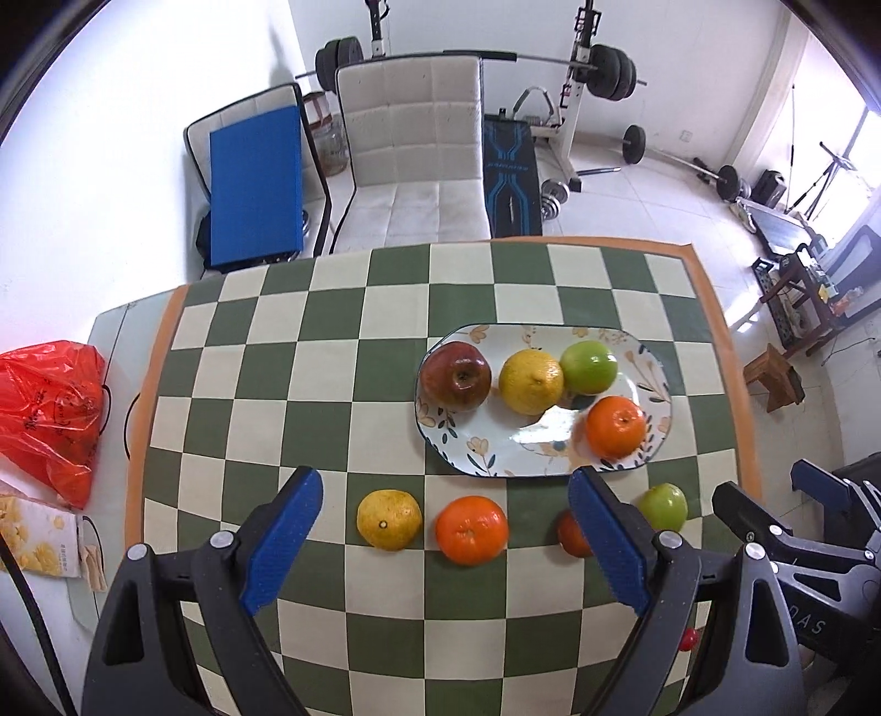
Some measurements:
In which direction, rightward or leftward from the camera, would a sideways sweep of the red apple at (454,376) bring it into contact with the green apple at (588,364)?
rightward

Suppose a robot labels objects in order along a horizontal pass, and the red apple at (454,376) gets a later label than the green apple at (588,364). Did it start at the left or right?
right

